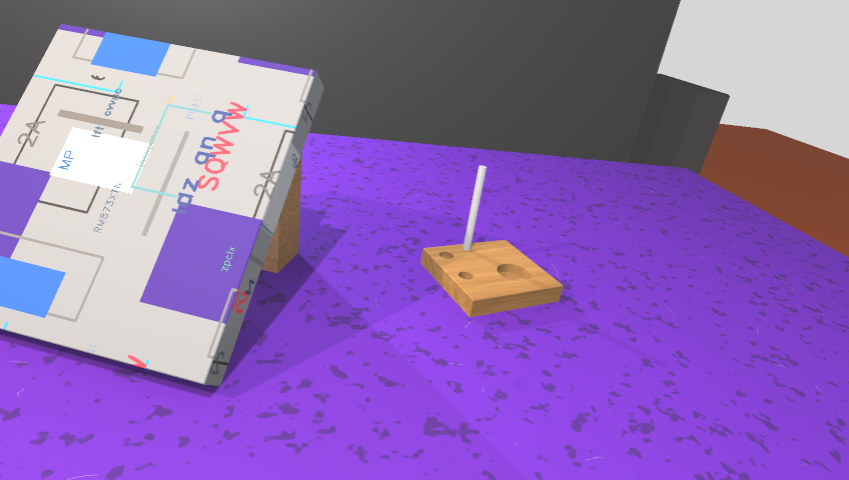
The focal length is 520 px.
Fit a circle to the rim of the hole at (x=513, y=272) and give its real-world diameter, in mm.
Around 24 mm
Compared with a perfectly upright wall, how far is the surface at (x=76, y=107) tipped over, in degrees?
Around 42 degrees
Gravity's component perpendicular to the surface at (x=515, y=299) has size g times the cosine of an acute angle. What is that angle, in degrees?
Around 89 degrees
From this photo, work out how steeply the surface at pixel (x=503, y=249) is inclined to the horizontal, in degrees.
Around 0 degrees
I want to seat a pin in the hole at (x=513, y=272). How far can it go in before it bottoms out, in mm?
Around 7 mm
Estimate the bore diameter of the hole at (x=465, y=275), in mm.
Around 10 mm
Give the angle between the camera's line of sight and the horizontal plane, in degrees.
Around 26 degrees
